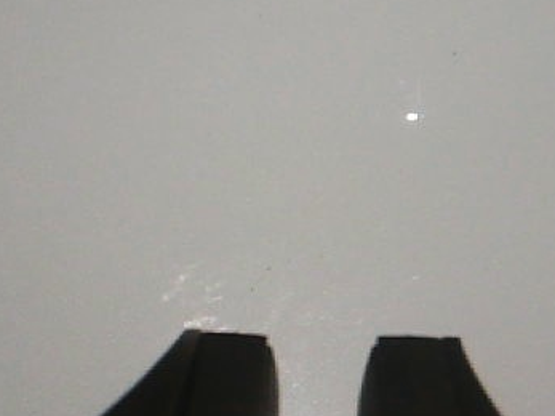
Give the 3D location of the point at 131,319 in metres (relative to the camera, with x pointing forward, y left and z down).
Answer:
(0.439, 0.080, 0.061)

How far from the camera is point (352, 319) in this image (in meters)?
0.42

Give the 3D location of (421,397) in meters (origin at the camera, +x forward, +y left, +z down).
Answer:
(0.098, -0.018, 0.024)

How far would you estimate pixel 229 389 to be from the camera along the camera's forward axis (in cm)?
10.0

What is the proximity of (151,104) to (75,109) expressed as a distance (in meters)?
0.06

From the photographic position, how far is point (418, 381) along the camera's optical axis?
0.333ft

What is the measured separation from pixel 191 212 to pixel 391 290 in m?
0.14

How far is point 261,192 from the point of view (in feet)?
1.66

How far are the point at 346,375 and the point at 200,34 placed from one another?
368 millimetres

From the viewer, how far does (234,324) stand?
0.43 meters

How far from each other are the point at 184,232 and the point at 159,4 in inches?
11.85

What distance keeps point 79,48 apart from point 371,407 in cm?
61.4

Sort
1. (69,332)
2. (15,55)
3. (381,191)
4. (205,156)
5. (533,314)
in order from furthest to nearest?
1. (15,55)
2. (205,156)
3. (381,191)
4. (69,332)
5. (533,314)

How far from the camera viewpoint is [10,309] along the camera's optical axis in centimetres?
45.5

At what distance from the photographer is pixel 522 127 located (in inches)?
20.78

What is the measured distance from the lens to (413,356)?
10.8cm

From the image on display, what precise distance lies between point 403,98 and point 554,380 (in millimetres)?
254

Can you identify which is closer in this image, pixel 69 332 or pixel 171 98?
pixel 69 332

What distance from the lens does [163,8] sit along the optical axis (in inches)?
27.70

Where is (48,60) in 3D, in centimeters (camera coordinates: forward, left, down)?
(65.5, 18.6, -12.1)

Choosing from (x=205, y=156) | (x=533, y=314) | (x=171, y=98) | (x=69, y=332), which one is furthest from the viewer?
(x=171, y=98)

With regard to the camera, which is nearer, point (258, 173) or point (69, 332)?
point (69, 332)

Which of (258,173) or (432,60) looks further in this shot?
(432,60)
